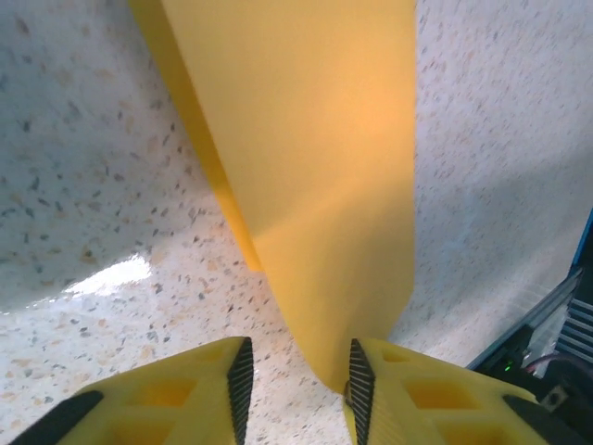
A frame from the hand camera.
Q: In this picture, how far from the camera is pixel (498, 124) (cm)? Roughly is fine. Spell it out.
A: twenty-four centimetres
Q: What's the distance from my viewpoint to pixel (108, 123) (cm)? Roughly is fine. Spell it out.
A: ten centimetres
Q: Report the point-to-point distance between pixel (182, 364) and pixel (590, 261). Use cm. Roughly is fine. Spell it out.
A: seventy-two centimetres
Q: Could you figure out which of pixel (309, 349) and pixel (182, 364) is farther away?
A: pixel (309, 349)
